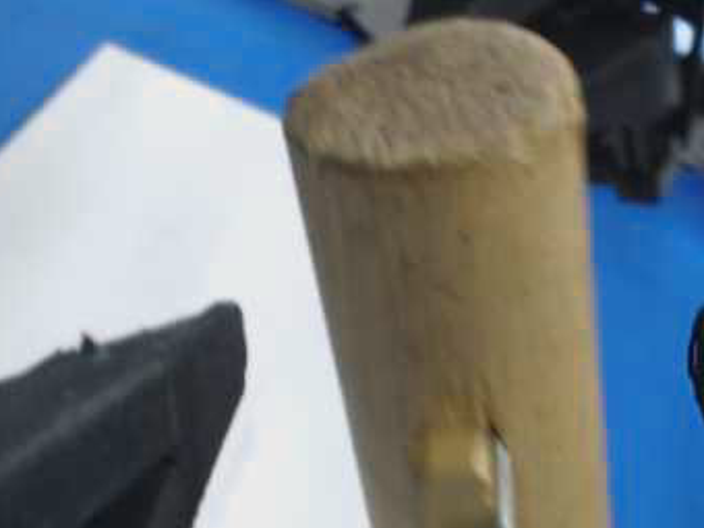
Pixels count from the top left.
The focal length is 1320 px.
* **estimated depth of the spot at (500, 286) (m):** 0.18
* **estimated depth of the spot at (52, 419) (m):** 0.12
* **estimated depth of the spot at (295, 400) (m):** 0.50
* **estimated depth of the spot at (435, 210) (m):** 0.17
